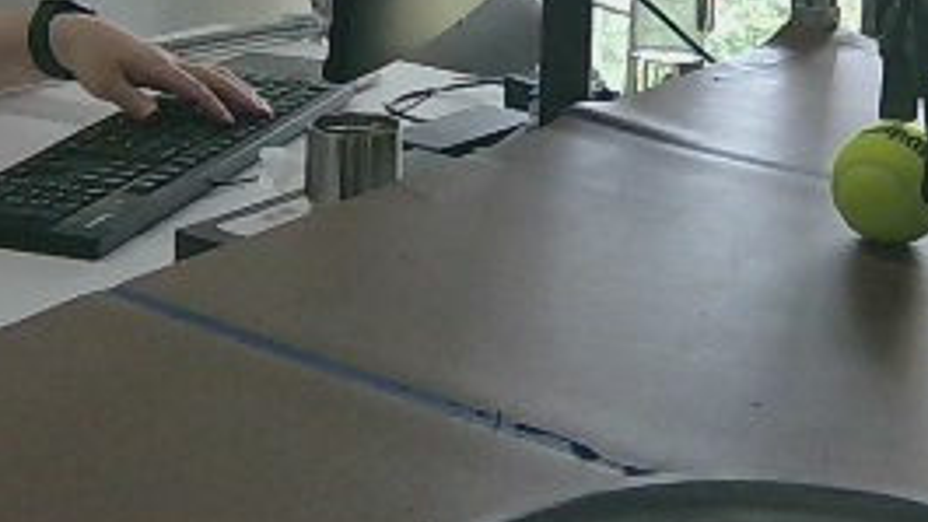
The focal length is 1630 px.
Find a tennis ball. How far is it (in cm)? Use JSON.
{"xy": [884, 159], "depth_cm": 86.4}
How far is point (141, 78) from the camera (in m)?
1.38
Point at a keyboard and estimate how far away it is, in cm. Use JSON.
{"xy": [113, 176], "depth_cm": 118.9}
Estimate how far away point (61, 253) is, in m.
1.07
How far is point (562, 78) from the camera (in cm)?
124.3
